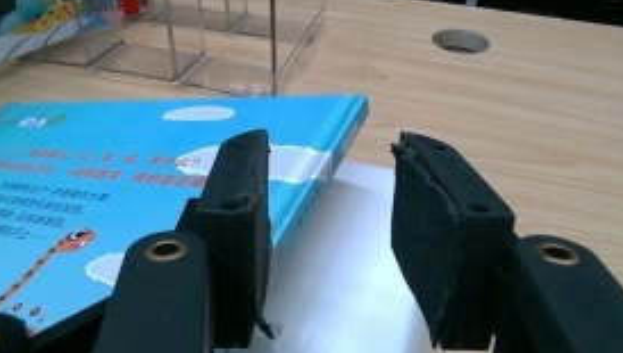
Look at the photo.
Depth of point [503, 96] minus depth of point [455, 310], in metres?
=> 0.286
Please report the distance between the lens and point [246, 39]. Answer in metres.
=> 0.439
Does point [612, 167] appear closer to the camera than point [364, 17] in this picture? True or false?
=> true
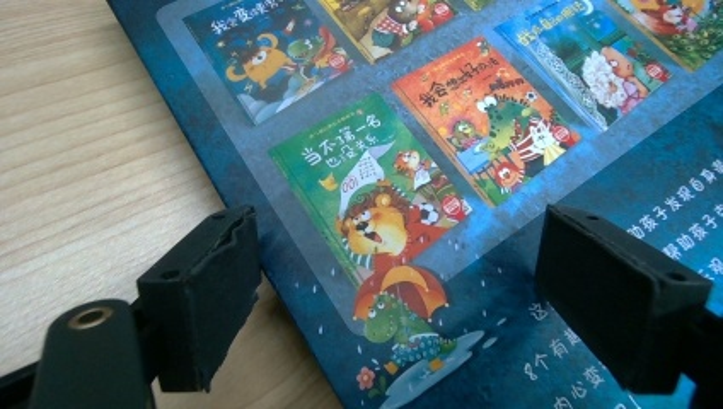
Depth of point [278, 292] minus depth of point [215, 283], in metres?
=> 0.021
Please report the distance between the lens and point [128, 230]. Answer in metres.
=> 0.112
Does point [202, 300] appear closer to the camera than point [662, 230] in this picture? True or false?
=> true
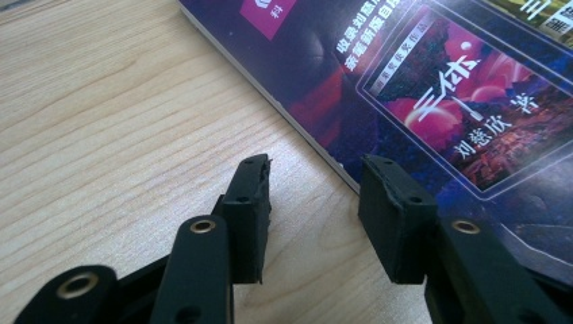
Depth of point [175, 37] minus depth of point [347, 22], in metres?
=> 0.041
Please report the distance between the lens and point [200, 78]. Answer in metres.
=> 0.144
Does point [223, 61] appear closer to the camera than point [487, 173] in this picture? True or false?
=> false
